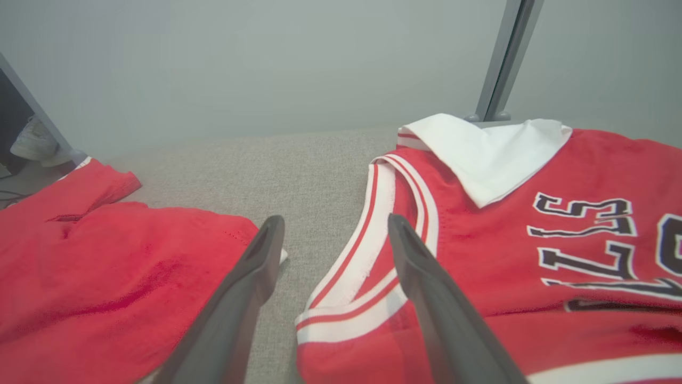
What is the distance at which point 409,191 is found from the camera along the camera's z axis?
0.632 feet

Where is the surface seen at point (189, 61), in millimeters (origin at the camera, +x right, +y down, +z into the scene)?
(-284, -267, 474)

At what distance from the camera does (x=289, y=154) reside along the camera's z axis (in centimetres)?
27.8

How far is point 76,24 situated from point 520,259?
707mm

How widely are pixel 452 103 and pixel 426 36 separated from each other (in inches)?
6.11

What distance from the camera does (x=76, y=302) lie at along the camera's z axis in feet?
0.421

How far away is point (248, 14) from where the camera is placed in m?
0.434

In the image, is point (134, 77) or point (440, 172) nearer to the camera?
point (440, 172)

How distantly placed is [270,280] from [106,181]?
25.9 cm

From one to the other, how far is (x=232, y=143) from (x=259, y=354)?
0.801 ft

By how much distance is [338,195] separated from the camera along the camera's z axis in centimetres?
21.8

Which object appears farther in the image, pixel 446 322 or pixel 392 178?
pixel 392 178

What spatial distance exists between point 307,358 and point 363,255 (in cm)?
7.1

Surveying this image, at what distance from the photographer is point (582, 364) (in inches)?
4.39

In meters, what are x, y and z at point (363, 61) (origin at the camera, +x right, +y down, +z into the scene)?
(0.040, -0.277, 0.500)

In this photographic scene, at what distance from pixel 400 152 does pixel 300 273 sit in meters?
0.125

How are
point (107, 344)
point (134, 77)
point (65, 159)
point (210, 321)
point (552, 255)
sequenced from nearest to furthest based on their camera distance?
point (210, 321)
point (107, 344)
point (552, 255)
point (134, 77)
point (65, 159)

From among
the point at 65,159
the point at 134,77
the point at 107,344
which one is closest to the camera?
the point at 107,344

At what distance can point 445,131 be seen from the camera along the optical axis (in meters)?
0.212

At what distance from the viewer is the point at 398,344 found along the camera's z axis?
11.5cm

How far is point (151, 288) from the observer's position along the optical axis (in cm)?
13.9

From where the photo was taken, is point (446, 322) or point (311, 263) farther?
point (311, 263)

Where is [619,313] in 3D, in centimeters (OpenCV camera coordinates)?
(13.6, 5.3, 12.1)
